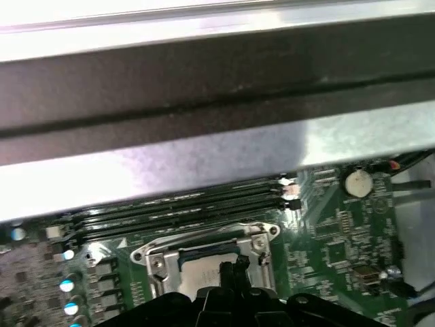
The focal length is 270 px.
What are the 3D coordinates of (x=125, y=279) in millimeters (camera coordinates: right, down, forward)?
(-62, 76, 182)

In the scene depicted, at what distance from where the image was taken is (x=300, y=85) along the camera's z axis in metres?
0.035

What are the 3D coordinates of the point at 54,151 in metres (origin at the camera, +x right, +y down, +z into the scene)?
(-0.020, -0.002, 0.033)

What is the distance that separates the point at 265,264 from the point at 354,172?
91mm

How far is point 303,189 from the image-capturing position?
194 mm

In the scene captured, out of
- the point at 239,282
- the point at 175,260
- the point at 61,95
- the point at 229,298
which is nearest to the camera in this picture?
the point at 61,95

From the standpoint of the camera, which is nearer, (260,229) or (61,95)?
(61,95)

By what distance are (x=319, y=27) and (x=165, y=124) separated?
0.024 meters

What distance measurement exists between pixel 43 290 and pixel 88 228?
0.167 feet

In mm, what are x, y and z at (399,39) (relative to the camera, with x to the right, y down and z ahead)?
(24, -17, 36)

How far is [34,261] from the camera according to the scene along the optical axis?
175 millimetres

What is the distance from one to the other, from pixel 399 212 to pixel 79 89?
0.256 m

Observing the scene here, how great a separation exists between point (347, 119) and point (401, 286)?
0.222m

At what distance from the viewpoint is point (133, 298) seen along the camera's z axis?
18.2 cm

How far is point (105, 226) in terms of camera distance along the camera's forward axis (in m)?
0.178

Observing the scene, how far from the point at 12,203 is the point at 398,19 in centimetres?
5.5

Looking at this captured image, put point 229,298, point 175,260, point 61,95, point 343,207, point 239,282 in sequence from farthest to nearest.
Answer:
point 343,207 → point 175,260 → point 239,282 → point 229,298 → point 61,95

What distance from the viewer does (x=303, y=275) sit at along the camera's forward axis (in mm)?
195

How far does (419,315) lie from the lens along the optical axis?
0.212 meters

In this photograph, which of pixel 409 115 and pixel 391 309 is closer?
pixel 409 115

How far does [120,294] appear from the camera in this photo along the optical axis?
0.595 ft

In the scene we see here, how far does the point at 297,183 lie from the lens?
0.636ft

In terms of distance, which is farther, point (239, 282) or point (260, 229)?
point (260, 229)
